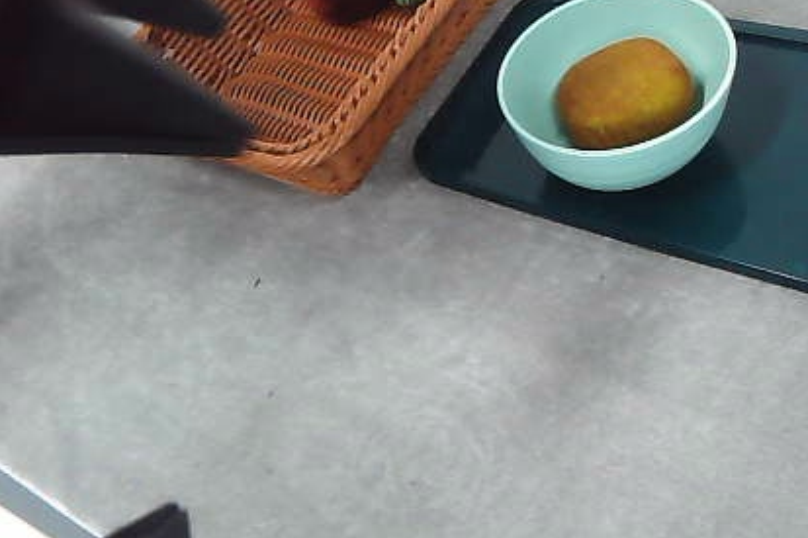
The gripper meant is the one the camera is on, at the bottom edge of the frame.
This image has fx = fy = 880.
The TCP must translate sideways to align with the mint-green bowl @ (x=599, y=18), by 47 millimeters right.
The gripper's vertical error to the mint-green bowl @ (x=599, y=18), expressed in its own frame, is 50 millimeters up.
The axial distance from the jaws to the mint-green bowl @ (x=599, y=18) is 405 millimeters.
